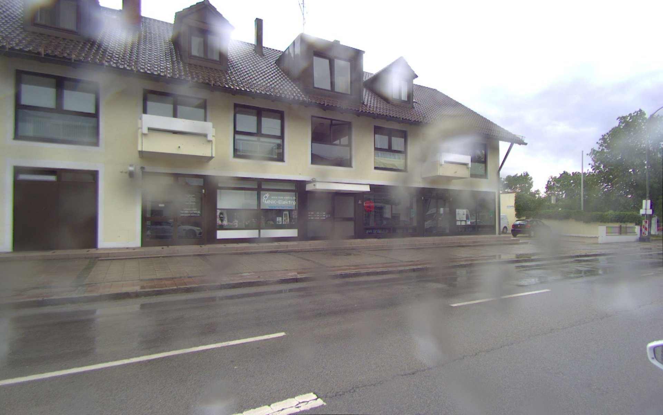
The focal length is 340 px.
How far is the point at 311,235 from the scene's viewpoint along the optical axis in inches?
608

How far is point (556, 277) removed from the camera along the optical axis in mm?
8198

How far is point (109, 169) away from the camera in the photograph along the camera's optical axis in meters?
11.8

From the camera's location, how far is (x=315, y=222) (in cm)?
1577

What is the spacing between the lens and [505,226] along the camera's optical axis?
33.7 m

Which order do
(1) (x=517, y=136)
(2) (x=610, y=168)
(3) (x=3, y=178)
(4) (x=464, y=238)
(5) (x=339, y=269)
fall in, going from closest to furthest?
(5) (x=339, y=269)
(3) (x=3, y=178)
(4) (x=464, y=238)
(1) (x=517, y=136)
(2) (x=610, y=168)

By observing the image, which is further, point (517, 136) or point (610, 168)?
point (610, 168)

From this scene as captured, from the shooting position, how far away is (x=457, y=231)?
65.7 feet

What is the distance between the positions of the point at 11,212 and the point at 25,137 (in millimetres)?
2322

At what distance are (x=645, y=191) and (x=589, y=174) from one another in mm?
4496

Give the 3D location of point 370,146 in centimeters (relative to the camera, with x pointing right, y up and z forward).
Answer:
(182, 306, 1714)

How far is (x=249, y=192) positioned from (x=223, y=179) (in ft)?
3.94

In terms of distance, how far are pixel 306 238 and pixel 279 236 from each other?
124 centimetres

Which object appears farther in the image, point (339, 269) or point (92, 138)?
point (92, 138)

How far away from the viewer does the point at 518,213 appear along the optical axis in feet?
109

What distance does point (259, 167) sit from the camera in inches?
567

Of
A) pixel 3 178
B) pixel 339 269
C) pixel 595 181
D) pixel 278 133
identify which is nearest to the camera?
pixel 339 269

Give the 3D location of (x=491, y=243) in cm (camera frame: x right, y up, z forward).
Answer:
(840, -170, 1810)

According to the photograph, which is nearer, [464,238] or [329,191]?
[329,191]

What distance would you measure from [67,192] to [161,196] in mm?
8343

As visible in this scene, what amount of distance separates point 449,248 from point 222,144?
34.9ft

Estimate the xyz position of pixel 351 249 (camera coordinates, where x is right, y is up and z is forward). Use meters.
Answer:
(0.71, -1.55, 14.03)

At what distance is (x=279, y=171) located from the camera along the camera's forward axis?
1483 centimetres
